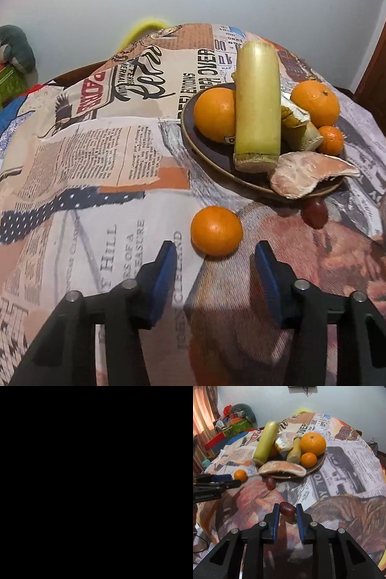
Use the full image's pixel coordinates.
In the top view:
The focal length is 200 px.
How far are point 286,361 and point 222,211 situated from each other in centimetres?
11.0

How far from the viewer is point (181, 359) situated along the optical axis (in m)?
0.089

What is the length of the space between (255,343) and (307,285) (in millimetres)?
60

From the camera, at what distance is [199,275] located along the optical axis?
125 millimetres

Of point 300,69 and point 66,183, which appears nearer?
point 66,183

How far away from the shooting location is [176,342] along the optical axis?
96mm

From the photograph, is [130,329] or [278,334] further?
[278,334]

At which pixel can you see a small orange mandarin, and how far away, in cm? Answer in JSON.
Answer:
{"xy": [217, 231], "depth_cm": 11.9}

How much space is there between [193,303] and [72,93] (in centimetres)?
33.5

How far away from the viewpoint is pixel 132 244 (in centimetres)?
13.2

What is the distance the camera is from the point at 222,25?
50.5 cm

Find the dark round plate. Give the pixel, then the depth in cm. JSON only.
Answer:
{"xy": [203, 157], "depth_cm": 16.7}

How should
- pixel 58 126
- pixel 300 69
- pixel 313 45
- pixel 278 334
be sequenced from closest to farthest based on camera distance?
1. pixel 278 334
2. pixel 58 126
3. pixel 300 69
4. pixel 313 45

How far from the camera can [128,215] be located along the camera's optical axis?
5.66 inches

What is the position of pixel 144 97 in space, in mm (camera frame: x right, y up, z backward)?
(-73, 137, -261)

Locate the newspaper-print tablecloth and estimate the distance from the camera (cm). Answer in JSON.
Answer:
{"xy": [85, 167], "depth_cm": 17.2}

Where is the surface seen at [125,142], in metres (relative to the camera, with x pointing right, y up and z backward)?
(-0.068, 0.049, -0.189)

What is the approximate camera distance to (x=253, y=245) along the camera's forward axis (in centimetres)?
13.8

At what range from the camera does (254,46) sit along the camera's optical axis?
12.9 cm

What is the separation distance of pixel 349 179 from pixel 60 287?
287 millimetres
